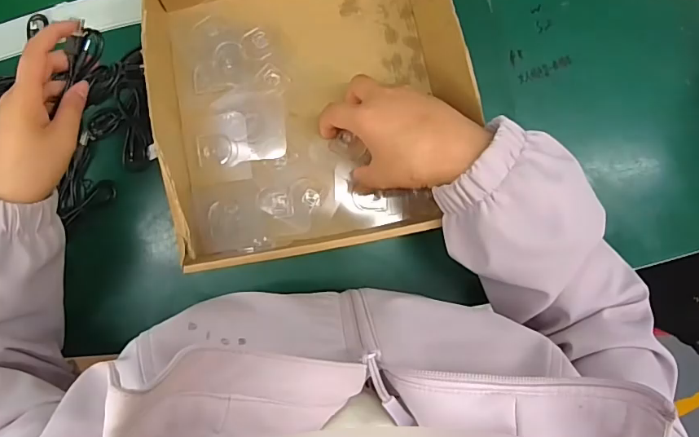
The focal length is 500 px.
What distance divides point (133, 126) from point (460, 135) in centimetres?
26.8

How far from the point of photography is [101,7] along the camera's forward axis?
39.6 centimetres

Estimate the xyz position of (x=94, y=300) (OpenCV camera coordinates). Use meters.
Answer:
(-0.228, 0.075, 0.406)

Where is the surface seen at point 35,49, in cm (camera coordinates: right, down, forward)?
(-19.5, -10.8, 25.6)

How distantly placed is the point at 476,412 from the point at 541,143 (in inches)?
8.02

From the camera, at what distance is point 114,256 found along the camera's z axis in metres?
0.406

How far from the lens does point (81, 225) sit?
0.395m

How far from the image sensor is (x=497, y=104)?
43.5 centimetres

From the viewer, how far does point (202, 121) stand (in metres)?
0.398

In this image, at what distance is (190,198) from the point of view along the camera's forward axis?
15.88 inches

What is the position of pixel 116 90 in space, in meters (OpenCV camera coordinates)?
(-0.199, -0.111, 0.387)

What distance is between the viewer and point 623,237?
1.455 feet

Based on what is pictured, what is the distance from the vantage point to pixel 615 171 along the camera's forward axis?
445mm

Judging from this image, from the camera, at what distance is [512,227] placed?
30.7cm
